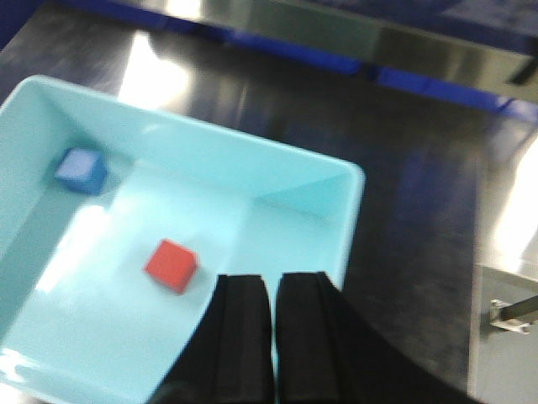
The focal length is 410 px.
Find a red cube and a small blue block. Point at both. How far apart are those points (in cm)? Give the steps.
Red cube: at (171, 265), depth ≈ 38.6 cm
Small blue block: at (81, 172), depth ≈ 42.4 cm
Gap in the image plane ≈ 13.3 cm
Depth gap = 42.4 - 38.6 = 3.8 cm
Total distance = √(gap in the image plane² + depth gap²) = √(13.3² + 3.8²) = 13.8 cm
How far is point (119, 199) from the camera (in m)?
0.45
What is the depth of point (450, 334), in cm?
40.2
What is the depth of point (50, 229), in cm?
42.4
